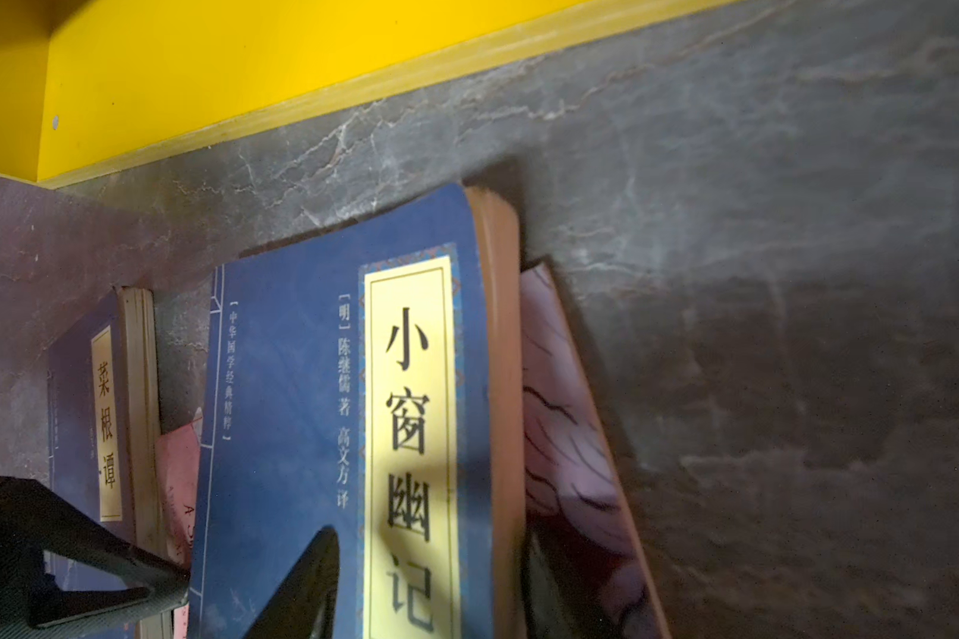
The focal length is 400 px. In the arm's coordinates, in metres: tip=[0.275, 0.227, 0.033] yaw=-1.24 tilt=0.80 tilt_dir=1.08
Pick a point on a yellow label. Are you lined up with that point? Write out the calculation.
Yellow label: at (410, 454)
Where the gripper would land, going straight down: (419, 553)
Offset right in the picture ≈ -0.002 m
Offset up in the picture ≈ 0.021 m
Picture right, in the arm's axes = (cos(yaw), sin(yaw)) = (cos(-1.24), sin(-1.24)) = (0.325, -0.946)
Picture up, in the arm's axes = (-sin(yaw), cos(yaw)) = (0.946, 0.325)
Move = offset right × picture right + offset up × picture up = -0.002 × (0.325, -0.946) + 0.021 × (0.946, 0.325) = (0.019, 0.009) m
New position = tip + move = (0.275, 0.227) + (0.019, 0.009) = (0.294, 0.236) m
Length of the move = √(0.019² + 0.009²) = 0.021 m
Lined up (within 0.02 m)? 0.021 ≥ 0.02, so no
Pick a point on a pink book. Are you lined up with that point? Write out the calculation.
Pink book: at (565, 422)
Where the gripper would land, going straight down: (419, 553)
Offset right in the picture ≈ 0.030 m
Offset up in the picture ≈ 0.029 m
Picture right, in the arm's axes = (cos(yaw), sin(yaw)) = (cos(-1.24), sin(-1.24)) = (0.325, -0.946)
Picture up, in the arm's axes = (-sin(yaw), cos(yaw)) = (0.946, 0.325)
Move = offset right × picture right + offset up × picture up = 0.030 × (0.325, -0.946) + 0.029 × (0.946, 0.325) = (0.037, -0.019) m
New position = tip + move = (0.275, 0.227) + (0.037, -0.019) = (0.312, 0.208) m
Length of the move = √(0.037² + (-0.019)²) = 0.042 m
Lined up (within 0.02 m)? 0.042 ≥ 0.02, so no
